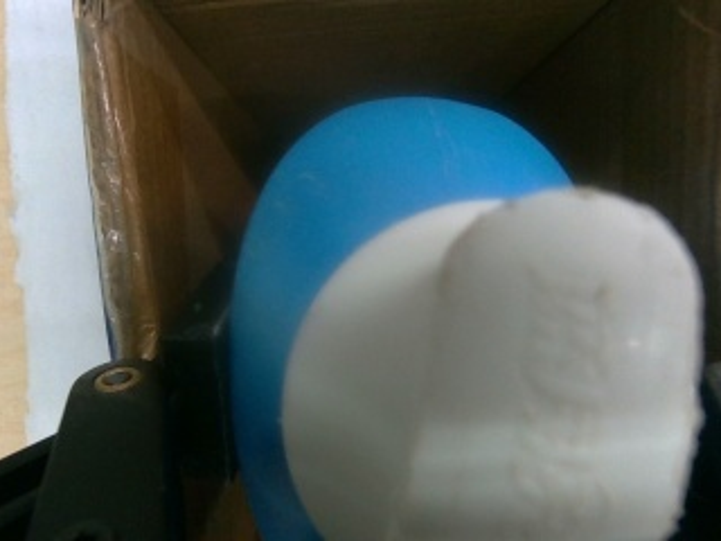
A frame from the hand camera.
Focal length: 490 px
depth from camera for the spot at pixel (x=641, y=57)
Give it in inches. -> The camera is 3.7 in from the spot at pixel (x=641, y=57).
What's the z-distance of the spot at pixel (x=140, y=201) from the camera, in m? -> That's 0.079 m.
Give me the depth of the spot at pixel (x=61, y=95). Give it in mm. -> The spot at pixel (x=61, y=95) sits about 237 mm away.
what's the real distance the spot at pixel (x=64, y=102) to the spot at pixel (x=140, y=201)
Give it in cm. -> It comes to 20.6 cm.
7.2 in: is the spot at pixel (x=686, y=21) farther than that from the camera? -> no
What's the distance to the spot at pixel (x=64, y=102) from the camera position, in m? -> About 0.237 m from the camera.
